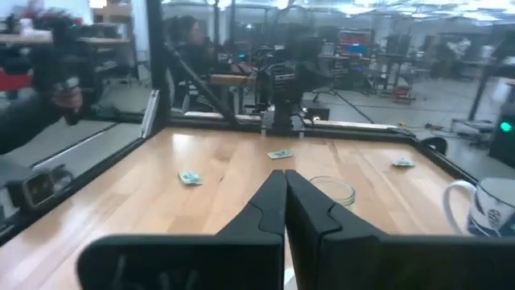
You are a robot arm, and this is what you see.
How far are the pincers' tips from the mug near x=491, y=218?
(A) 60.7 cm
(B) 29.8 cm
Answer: B
